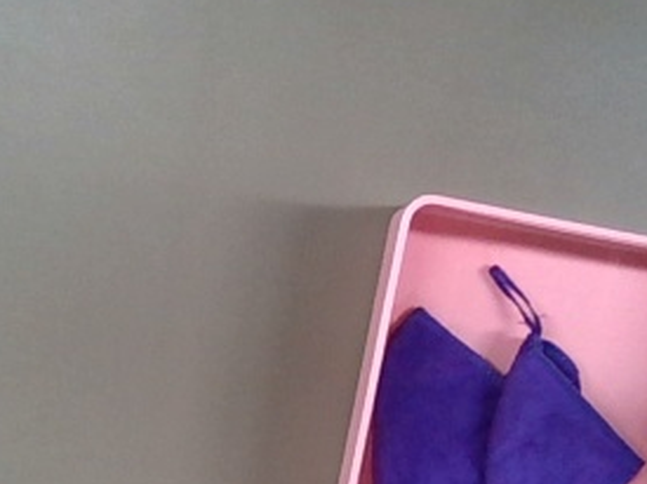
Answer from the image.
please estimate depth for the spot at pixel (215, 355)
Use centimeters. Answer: around 56 cm
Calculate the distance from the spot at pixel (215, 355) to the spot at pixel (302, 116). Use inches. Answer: around 6 in
